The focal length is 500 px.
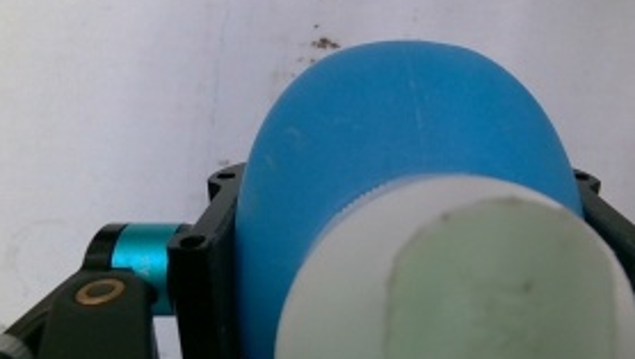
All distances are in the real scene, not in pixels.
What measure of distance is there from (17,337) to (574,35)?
320 mm

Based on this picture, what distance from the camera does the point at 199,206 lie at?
31.2 cm

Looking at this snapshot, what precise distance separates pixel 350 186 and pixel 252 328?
0.098 feet

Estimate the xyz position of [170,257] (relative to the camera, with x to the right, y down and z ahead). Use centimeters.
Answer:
(-2.3, 1.2, 8.1)

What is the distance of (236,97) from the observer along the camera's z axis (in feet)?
1.015

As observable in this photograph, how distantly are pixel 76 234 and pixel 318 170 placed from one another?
28.3 cm

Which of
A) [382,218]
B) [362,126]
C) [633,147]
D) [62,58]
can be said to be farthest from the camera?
[62,58]

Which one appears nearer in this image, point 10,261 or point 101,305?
point 101,305

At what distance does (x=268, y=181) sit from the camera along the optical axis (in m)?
0.085

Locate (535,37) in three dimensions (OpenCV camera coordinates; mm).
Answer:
(135, -87, 297)

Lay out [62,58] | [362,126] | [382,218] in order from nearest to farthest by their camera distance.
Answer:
[382,218] → [362,126] → [62,58]

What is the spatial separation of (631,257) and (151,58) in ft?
0.960

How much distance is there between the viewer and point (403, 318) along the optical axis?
2.14 inches

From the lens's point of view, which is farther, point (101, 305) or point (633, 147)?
point (633, 147)

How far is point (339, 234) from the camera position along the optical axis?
62 mm

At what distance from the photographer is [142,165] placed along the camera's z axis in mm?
314

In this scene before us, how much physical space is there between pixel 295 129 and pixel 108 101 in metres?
0.263

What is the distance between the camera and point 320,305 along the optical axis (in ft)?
0.197

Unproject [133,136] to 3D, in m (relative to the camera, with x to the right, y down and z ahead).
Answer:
(-0.112, -0.026, 0.314)

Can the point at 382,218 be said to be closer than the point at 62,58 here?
Yes

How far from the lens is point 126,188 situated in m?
0.315

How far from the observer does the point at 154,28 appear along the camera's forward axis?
0.312m
